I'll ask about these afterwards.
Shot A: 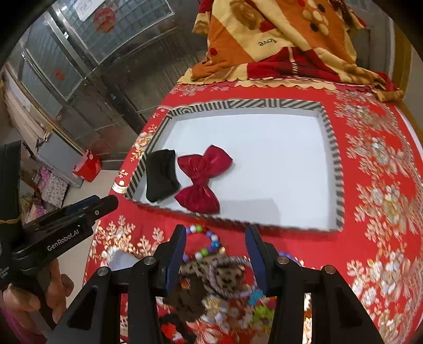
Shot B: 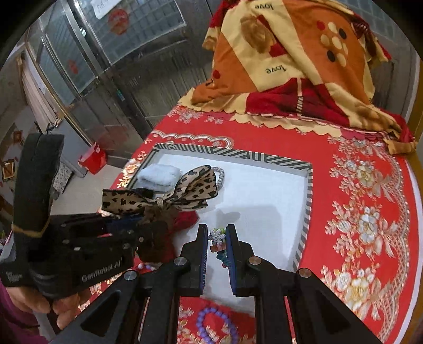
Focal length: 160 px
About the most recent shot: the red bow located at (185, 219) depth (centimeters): 25.0
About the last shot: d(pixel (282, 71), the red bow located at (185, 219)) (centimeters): 44.6
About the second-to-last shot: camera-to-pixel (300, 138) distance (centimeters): 23.8
